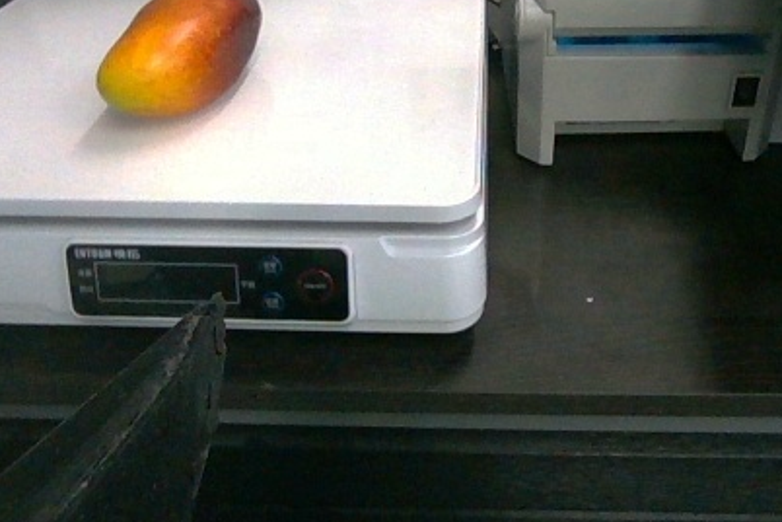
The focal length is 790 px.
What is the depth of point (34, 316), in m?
0.374
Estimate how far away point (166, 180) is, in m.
0.365
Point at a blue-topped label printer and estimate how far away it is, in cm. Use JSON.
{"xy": [644, 14], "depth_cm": 48.5}
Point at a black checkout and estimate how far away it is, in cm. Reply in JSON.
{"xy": [644, 269], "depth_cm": 44.7}
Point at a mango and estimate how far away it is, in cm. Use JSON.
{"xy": [179, 45], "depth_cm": 39.2}
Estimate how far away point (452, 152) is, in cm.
38.7
